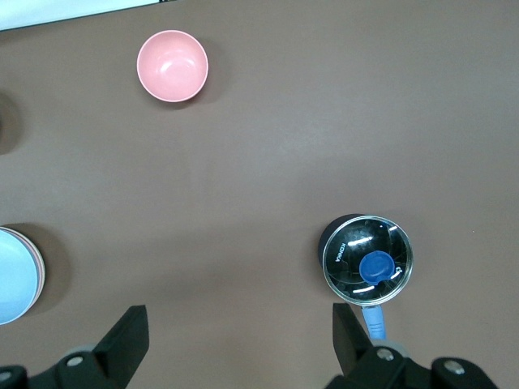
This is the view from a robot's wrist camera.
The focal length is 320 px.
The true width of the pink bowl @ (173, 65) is 13.6 centimeters.
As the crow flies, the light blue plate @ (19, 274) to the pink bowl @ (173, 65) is 53.8 centimeters.
